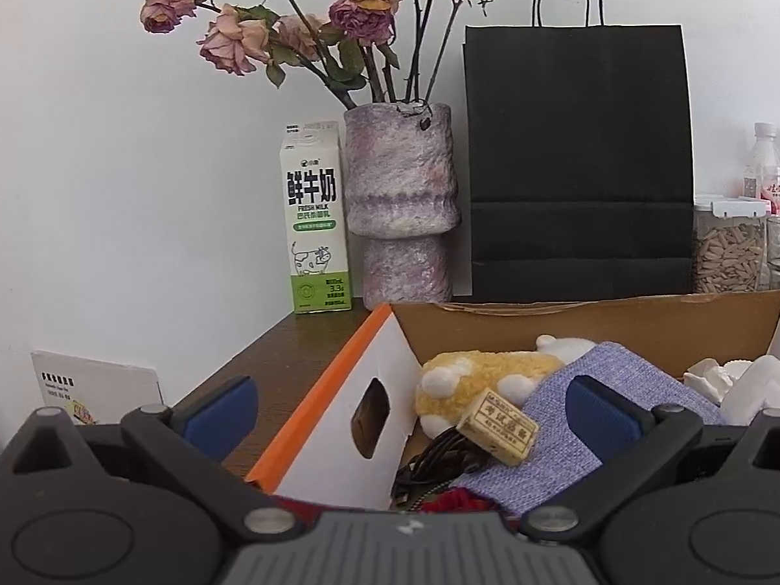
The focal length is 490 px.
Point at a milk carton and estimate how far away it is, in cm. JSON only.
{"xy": [310, 155], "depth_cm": 56.1}
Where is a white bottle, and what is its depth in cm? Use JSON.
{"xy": [767, 172], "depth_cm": 50.3}
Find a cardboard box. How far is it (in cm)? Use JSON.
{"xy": [339, 450], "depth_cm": 20.6}
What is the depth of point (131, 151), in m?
0.707
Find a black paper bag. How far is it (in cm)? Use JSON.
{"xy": [580, 117], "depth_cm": 48.7}
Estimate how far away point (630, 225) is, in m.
0.491
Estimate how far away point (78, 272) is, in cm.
77.9
